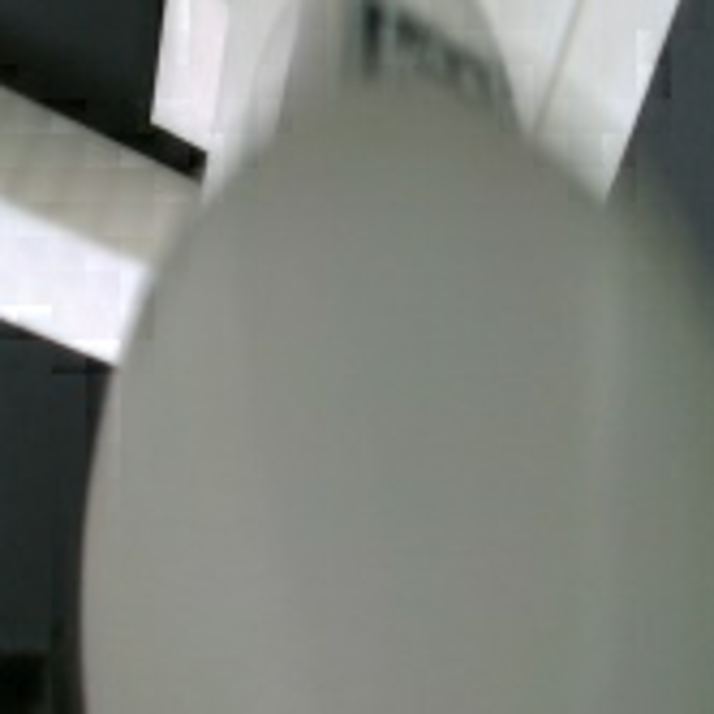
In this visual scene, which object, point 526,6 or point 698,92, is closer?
point 526,6

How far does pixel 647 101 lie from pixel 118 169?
0.148 m

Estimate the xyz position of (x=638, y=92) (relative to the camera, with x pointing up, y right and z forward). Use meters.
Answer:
(0.034, 0.064, 0.157)

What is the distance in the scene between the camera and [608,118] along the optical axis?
158 mm

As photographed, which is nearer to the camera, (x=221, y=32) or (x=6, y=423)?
(x=221, y=32)

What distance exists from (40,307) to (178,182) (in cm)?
4.1

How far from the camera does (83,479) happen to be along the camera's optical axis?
0.231 metres

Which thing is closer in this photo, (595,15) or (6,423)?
(595,15)

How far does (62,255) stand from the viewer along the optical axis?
0.167m

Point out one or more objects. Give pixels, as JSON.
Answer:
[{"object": "blurred bulb", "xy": [427, 462]}]

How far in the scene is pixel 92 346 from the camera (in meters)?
0.176

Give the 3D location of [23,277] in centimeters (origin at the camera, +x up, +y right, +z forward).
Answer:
(1.1, -8.4, 16.9)

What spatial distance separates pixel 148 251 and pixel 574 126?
0.347 ft

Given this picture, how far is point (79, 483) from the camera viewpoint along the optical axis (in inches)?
9.14

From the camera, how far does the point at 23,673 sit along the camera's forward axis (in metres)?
0.074

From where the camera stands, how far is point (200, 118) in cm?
18.0

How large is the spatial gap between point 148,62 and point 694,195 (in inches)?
6.28

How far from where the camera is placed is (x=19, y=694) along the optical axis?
73 mm
